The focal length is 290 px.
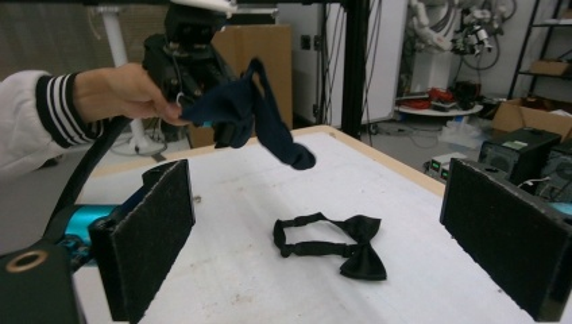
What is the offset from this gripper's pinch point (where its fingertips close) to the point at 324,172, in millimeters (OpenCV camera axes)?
(60, 13, 423)

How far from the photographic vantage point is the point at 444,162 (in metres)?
1.660

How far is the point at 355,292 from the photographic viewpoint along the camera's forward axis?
0.294 metres

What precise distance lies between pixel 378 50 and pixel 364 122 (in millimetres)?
580

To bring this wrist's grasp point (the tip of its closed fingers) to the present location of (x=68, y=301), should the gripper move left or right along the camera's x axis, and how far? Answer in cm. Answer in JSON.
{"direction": "left", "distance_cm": 4.3}

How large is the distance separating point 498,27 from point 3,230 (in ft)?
12.686

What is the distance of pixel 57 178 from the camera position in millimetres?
2092

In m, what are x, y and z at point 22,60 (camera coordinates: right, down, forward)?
(-1.988, -0.760, 2.192)

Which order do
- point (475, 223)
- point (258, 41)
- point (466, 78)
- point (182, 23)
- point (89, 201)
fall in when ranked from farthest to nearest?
point (466, 78) > point (258, 41) > point (89, 201) > point (182, 23) > point (475, 223)

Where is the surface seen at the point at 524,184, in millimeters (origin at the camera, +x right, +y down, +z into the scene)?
(1116, 109, 1367)

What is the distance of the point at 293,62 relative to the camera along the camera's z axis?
2.456m

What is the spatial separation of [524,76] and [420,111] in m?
0.991

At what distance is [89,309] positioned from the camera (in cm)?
28.5

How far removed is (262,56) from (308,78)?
1.679 ft

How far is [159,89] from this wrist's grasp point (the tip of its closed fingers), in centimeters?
22.4

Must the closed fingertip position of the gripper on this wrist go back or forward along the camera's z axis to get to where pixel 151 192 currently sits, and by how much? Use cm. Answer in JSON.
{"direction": "back", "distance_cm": 3.9}

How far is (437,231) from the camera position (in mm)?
376

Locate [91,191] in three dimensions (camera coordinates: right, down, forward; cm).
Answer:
(-33.6, 5.1, 50.1)

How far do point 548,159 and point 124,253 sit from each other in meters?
1.793

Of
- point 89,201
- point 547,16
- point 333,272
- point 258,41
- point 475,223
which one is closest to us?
point 475,223

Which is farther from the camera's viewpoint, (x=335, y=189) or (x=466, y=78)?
(x=466, y=78)

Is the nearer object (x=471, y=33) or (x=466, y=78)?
(x=471, y=33)

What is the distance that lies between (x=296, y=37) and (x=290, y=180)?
6.859ft

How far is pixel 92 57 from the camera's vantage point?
7.957 ft

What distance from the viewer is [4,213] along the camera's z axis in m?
1.702

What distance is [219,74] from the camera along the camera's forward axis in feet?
0.953

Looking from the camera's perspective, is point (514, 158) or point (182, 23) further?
point (514, 158)
